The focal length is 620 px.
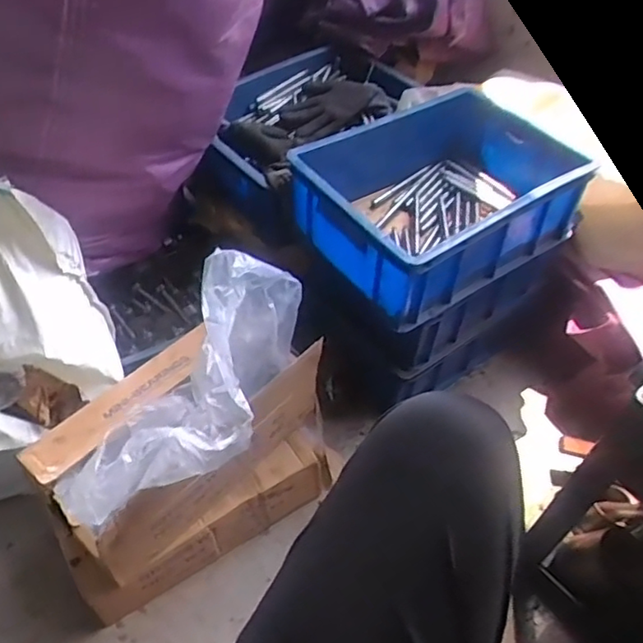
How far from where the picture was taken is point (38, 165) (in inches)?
34.95

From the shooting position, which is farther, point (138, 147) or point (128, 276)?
point (128, 276)

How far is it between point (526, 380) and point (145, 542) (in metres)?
0.77

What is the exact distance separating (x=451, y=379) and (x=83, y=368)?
2.247 ft

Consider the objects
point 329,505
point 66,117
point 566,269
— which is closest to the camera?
point 329,505

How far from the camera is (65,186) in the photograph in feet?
3.03

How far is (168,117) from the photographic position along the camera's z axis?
0.87 m

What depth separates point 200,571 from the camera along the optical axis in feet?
3.10

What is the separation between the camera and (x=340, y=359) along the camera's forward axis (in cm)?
108.9

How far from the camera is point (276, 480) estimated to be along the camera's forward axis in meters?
0.91

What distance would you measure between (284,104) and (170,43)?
0.43 metres

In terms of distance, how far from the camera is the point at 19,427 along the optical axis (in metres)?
0.82

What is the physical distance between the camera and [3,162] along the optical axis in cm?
87.6

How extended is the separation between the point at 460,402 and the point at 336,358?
0.59 m

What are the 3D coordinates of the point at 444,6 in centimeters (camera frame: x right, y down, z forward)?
(22.8, -58.2, 113.8)

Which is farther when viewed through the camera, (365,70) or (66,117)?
(365,70)

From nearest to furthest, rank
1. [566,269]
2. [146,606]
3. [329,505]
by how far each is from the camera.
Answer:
[329,505], [146,606], [566,269]

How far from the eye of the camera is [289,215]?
39.94 inches

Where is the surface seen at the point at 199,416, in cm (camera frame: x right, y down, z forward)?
(-14.9, 11.6, 75.0)

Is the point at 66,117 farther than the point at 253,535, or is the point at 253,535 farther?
the point at 253,535

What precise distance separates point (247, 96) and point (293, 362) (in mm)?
606

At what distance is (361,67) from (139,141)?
545 millimetres

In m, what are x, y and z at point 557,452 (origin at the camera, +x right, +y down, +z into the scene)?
(0.394, 0.219, 1.025)
